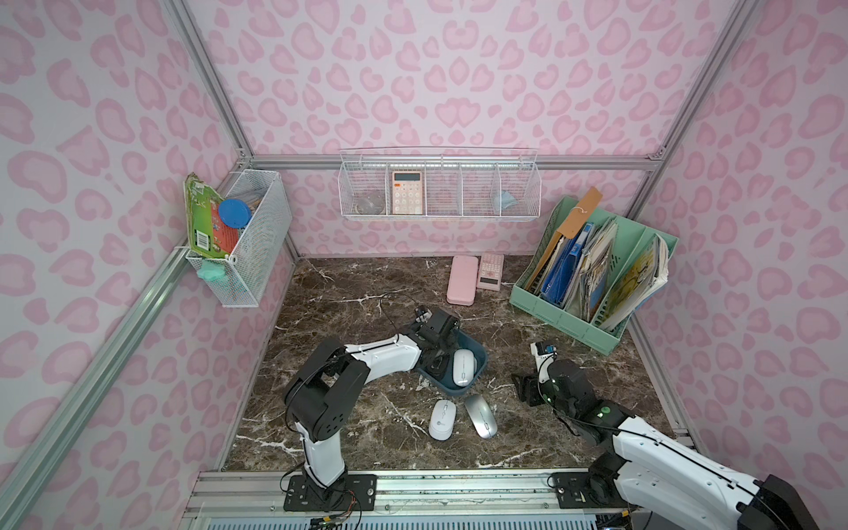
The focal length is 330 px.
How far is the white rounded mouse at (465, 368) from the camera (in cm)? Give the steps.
Endpoints: (465, 347), (465, 388)
Real span: about 11.3 cm
Span in the image = 388 - 347 = 41 px
Depth = focal length * real span / span in the image = 330 * 11.3 / 41 = 91.0 cm
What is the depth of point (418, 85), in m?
0.841
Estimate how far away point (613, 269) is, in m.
1.064
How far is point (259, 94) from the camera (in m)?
0.843
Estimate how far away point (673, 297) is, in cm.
96.9
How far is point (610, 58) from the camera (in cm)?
79.3
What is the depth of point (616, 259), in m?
1.038
